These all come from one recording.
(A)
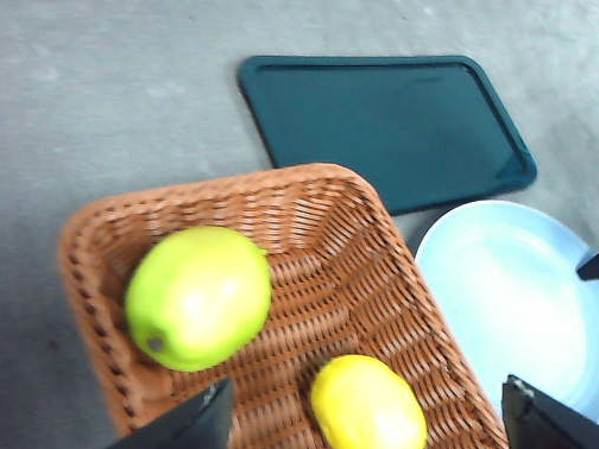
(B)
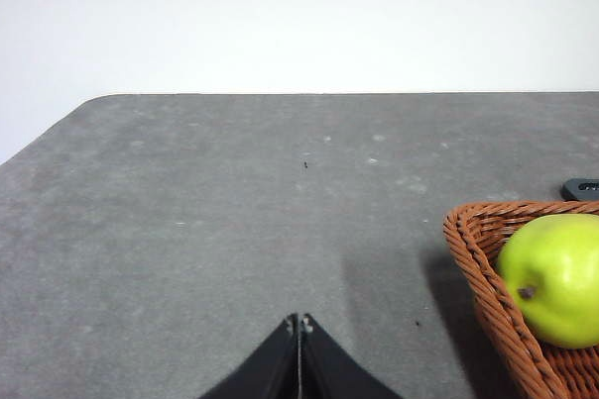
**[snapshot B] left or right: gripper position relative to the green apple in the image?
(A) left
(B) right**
A

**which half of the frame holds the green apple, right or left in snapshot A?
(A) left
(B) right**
A

